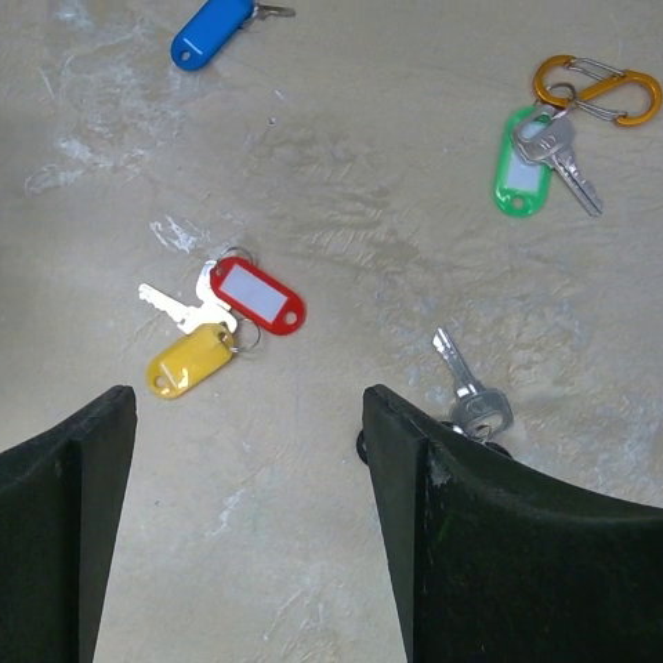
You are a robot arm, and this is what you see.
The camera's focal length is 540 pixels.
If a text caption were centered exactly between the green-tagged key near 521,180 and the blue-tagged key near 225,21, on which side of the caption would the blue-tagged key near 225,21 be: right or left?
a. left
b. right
a. left

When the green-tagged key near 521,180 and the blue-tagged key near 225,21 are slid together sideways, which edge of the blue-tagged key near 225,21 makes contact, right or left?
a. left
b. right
b. right

